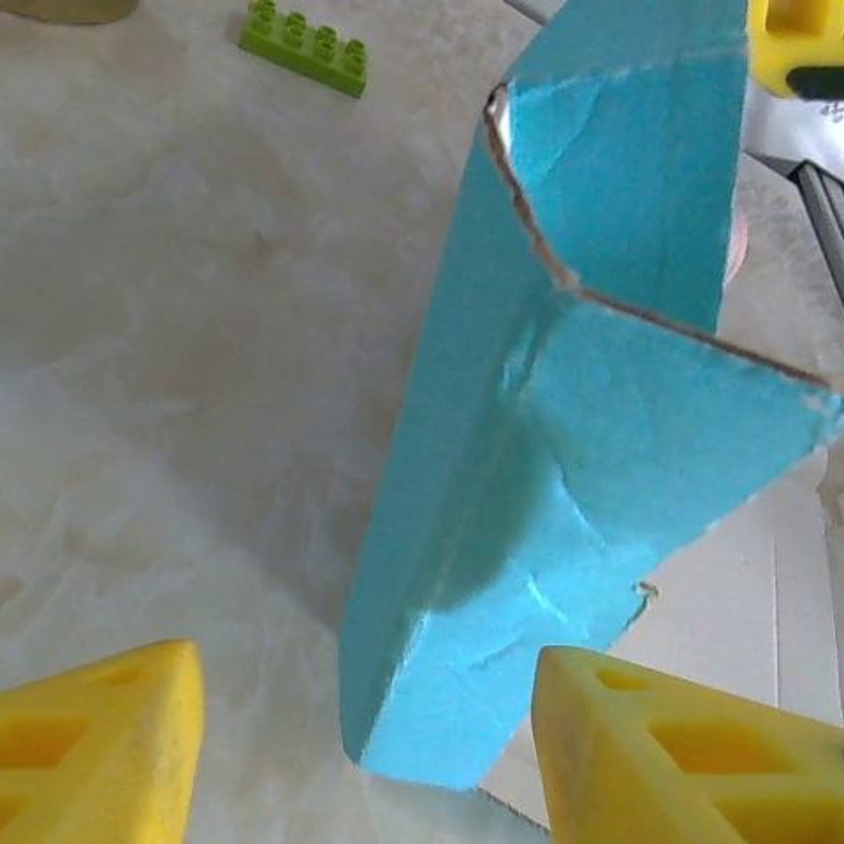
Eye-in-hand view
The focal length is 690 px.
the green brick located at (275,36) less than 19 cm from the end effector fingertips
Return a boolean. False
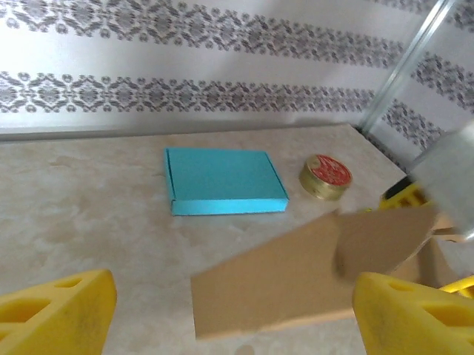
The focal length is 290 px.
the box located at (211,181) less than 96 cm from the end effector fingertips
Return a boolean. True
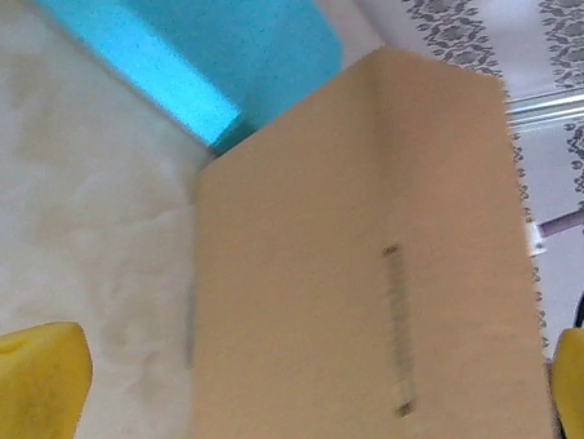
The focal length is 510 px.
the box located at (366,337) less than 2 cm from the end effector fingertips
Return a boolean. False
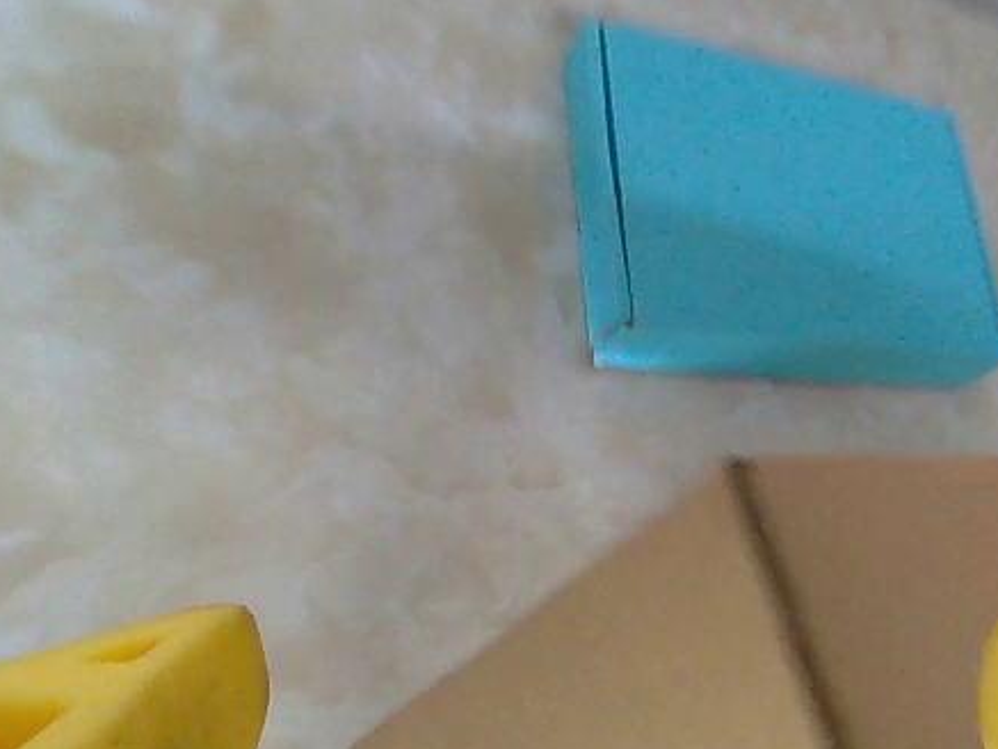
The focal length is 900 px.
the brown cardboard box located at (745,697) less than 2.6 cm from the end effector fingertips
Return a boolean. False
